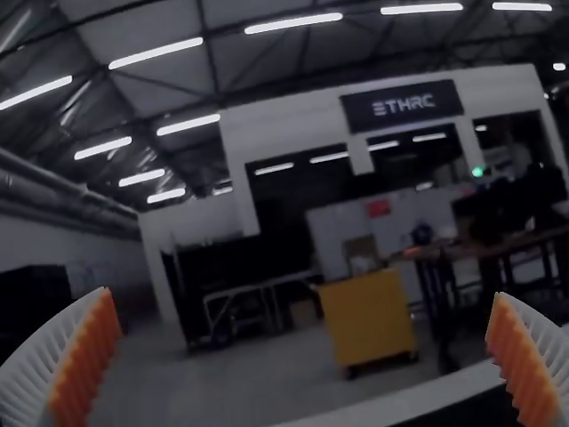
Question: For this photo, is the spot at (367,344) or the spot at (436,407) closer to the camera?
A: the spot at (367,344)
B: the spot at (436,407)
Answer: B: the spot at (436,407)

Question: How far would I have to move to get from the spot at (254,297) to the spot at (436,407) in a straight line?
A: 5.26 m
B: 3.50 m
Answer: A: 5.26 m

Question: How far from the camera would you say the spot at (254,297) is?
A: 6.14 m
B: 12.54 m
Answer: A: 6.14 m

